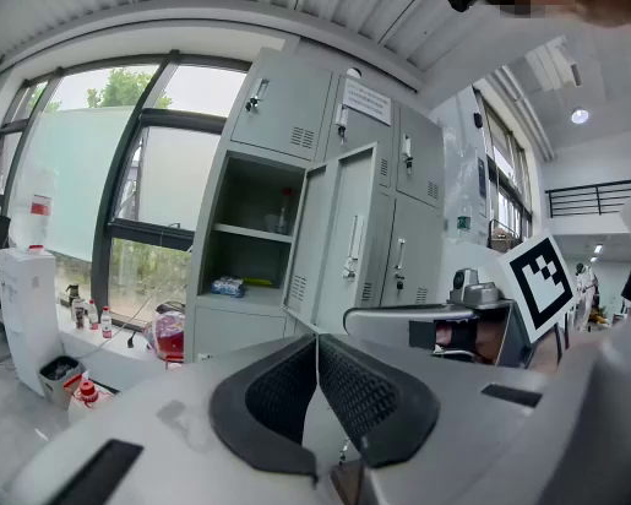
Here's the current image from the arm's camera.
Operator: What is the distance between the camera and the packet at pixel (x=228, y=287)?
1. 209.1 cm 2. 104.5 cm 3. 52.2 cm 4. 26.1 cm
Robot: 3
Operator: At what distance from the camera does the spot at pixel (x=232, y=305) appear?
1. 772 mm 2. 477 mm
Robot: 2
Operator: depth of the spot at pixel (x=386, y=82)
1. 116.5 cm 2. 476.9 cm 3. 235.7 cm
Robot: 1
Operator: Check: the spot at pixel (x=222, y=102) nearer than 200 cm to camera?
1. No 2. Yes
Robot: 2
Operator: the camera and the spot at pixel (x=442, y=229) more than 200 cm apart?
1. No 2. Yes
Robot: 1
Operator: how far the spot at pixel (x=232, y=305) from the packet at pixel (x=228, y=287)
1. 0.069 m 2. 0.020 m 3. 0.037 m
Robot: 1
